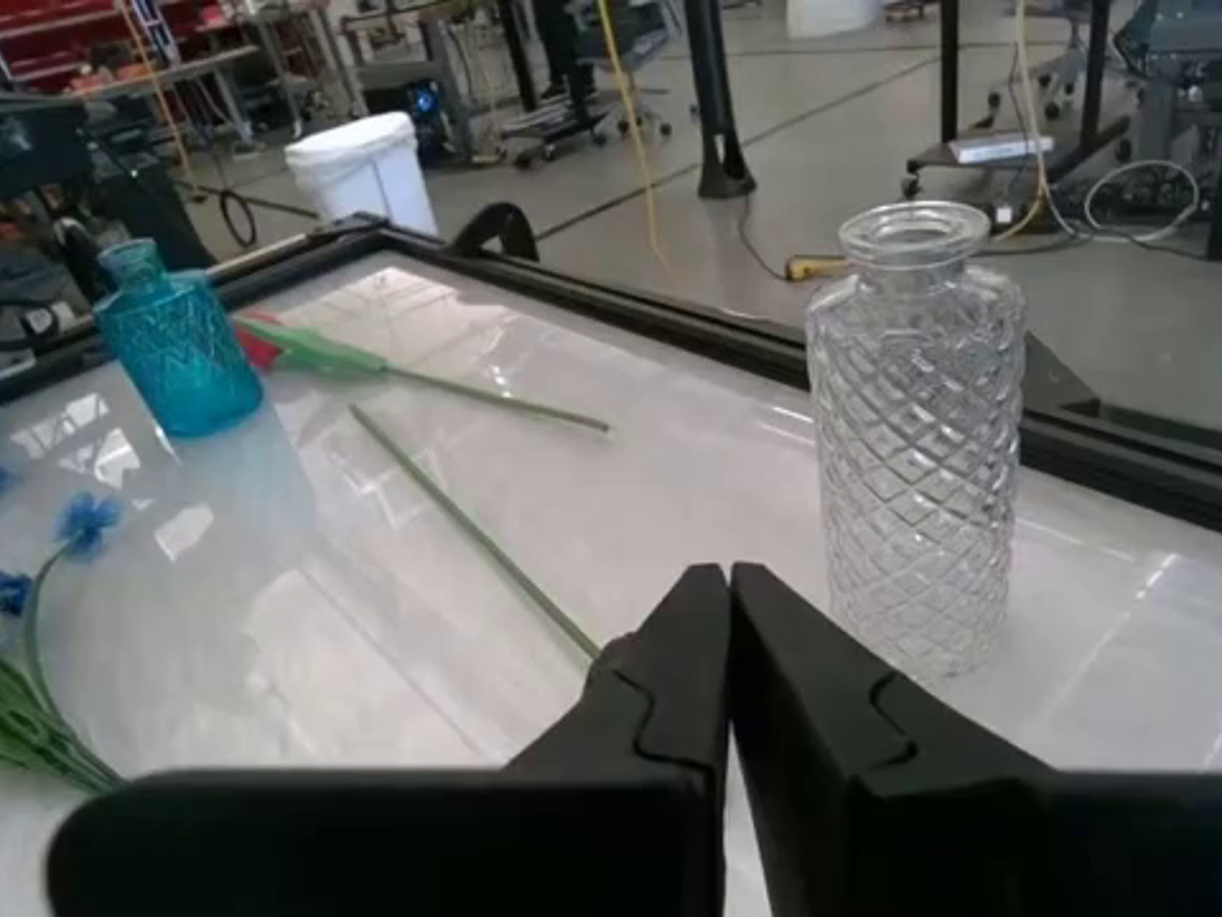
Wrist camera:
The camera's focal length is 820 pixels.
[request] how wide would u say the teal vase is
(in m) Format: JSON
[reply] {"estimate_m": 0.062}
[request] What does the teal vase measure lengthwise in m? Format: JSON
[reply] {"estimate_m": 0.114}
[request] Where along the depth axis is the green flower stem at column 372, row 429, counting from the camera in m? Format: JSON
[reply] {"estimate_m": 0.455}
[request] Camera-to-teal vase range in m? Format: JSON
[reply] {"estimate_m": 0.466}
